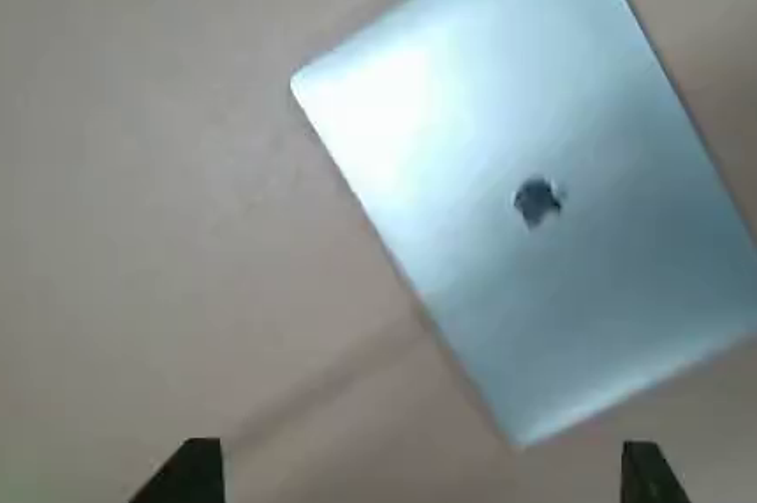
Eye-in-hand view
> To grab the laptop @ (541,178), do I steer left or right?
right
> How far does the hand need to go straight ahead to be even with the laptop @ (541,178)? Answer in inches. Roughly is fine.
13
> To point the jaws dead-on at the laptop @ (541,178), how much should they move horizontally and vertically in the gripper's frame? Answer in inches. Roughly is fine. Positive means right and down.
(2, -2)
